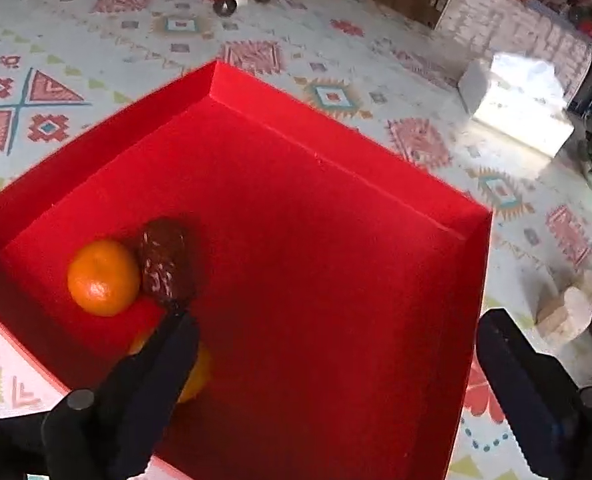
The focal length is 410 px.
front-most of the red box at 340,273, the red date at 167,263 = The red date.
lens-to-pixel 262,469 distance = 153mm.
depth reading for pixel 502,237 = 309mm.
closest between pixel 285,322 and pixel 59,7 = Pixel 285,322.
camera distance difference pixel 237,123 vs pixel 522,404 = 218mm.
